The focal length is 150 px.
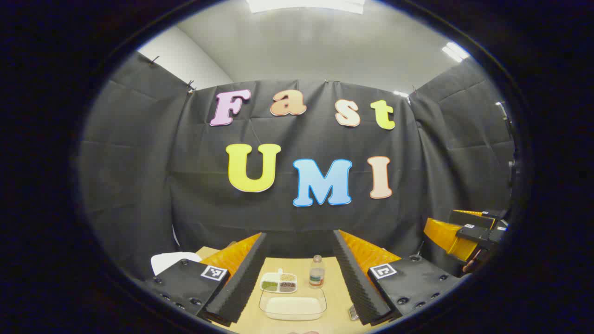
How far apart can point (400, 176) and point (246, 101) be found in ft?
4.175

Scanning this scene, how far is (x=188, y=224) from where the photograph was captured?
2.623ft

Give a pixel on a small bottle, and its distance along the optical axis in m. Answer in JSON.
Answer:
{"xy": [316, 272], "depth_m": 0.454}

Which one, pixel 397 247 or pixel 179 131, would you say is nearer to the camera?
pixel 397 247

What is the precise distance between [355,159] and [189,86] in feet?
5.359

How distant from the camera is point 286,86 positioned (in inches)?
37.87

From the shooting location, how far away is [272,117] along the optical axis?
0.934 meters

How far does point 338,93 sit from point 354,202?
2.926 ft

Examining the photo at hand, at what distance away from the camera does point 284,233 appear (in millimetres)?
855

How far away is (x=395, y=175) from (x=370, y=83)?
2175mm

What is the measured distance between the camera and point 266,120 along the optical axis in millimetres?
932

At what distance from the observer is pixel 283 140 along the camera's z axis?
0.921m

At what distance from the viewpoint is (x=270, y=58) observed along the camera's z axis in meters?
1.713

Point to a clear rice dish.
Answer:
(293, 306)

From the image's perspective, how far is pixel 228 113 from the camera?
930 mm

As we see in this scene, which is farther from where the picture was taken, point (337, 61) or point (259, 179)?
point (337, 61)

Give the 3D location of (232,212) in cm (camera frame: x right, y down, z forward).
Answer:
(-41.9, 31.0, 85.2)

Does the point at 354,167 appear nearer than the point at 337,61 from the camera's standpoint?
Yes

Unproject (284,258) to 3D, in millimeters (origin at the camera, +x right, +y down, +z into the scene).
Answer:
(-93, 684, 834)
